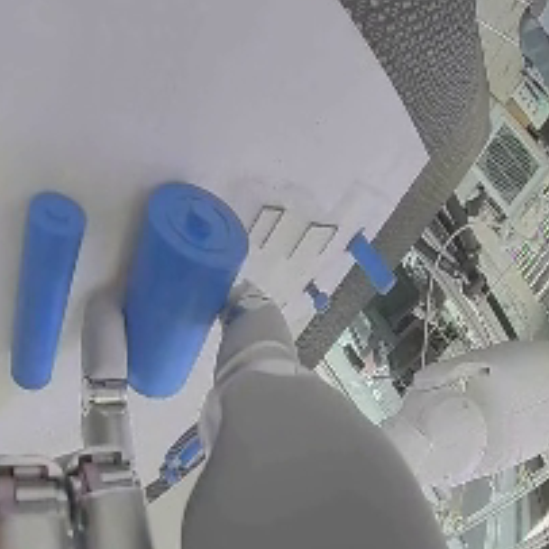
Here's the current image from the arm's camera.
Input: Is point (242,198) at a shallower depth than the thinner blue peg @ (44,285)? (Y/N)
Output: N
